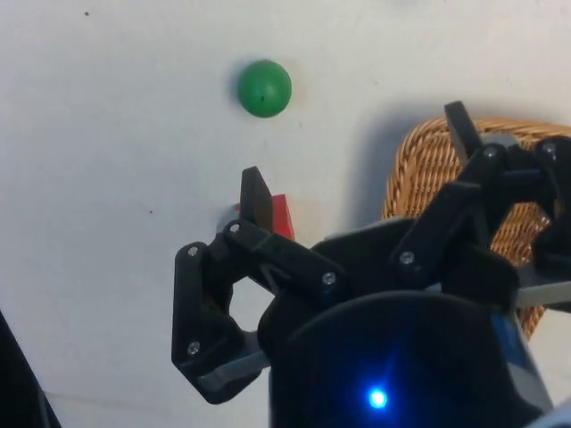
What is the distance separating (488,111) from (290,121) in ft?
0.57

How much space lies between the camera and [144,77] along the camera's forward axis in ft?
1.46

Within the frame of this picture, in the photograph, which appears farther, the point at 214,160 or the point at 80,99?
the point at 214,160

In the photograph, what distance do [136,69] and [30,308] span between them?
0.999 ft

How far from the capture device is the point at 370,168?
51.0 centimetres

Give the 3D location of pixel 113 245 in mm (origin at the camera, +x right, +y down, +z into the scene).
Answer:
(-174, 22, 545)

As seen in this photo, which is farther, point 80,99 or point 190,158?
point 190,158

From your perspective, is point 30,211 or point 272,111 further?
point 30,211

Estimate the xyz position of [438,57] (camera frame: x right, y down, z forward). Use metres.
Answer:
(0.124, -0.137, 0.450)

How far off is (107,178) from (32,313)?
201 millimetres

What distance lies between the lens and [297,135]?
485 mm

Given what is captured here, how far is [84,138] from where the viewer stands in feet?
1.56

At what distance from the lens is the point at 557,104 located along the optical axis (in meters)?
0.48

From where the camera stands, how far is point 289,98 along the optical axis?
0.44m

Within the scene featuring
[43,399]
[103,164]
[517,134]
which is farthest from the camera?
[43,399]

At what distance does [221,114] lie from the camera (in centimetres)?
46.8

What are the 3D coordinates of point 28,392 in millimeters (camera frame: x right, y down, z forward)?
(-319, 208, 674)

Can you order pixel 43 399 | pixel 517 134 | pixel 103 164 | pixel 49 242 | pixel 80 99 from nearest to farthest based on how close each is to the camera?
1. pixel 517 134
2. pixel 80 99
3. pixel 103 164
4. pixel 49 242
5. pixel 43 399

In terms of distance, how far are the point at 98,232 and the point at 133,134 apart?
0.383ft

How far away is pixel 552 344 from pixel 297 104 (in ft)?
1.49

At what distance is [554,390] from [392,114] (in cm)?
48.3

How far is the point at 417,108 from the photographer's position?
0.48 meters

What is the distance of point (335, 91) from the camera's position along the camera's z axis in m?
0.46
